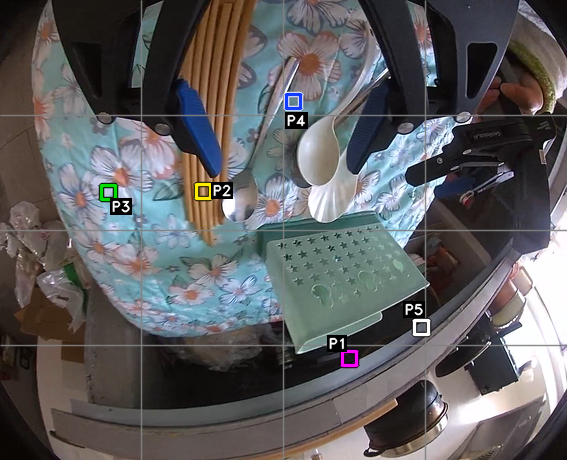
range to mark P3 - 0.143 metres.
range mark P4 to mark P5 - 0.584 metres.
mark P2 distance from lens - 0.189 metres.
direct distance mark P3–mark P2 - 0.093 metres.
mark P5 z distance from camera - 0.445 metres.
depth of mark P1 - 0.755 metres.
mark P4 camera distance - 0.166 metres.
